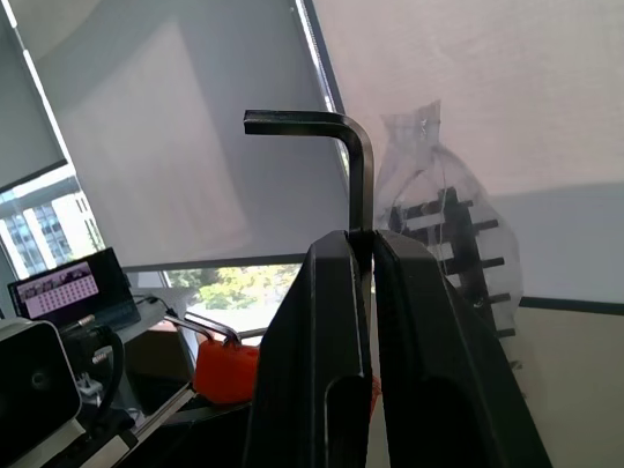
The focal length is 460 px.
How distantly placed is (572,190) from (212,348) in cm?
77.6

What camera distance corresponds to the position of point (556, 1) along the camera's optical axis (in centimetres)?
67.1

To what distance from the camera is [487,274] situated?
1.490 feet

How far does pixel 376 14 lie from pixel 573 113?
39.7cm

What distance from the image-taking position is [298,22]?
994mm

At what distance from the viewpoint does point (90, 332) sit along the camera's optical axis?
0.649 feet

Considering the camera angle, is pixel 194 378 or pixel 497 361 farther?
pixel 194 378

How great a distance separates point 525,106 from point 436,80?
0.538ft

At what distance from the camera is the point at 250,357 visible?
11.6 centimetres

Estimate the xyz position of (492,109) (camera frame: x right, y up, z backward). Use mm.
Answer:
(311, 215, -784)

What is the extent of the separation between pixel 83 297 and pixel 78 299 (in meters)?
0.018

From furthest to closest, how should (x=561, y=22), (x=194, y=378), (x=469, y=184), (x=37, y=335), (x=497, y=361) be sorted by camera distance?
1. (x=561, y=22)
2. (x=469, y=184)
3. (x=37, y=335)
4. (x=194, y=378)
5. (x=497, y=361)

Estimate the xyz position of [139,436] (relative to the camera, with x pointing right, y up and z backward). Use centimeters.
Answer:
(-6.2, -7.2, -16.3)

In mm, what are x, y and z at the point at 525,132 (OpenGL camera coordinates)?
(356, 170, -763)

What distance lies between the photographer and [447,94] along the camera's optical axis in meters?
0.826

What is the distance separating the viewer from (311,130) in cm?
10.9

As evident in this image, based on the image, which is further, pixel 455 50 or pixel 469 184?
pixel 455 50

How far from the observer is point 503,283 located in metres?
0.452

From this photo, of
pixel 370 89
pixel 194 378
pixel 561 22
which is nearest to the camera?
pixel 194 378

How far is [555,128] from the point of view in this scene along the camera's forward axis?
2.402 ft

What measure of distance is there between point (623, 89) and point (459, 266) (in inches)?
17.00

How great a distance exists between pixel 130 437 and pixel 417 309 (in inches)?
5.28

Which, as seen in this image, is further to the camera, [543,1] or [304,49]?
[304,49]
